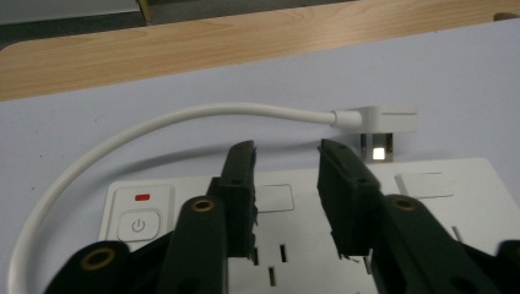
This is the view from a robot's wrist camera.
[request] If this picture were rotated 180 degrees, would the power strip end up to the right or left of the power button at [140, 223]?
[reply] left
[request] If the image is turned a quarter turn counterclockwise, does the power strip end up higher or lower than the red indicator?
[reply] higher
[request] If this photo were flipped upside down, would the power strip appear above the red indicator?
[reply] yes
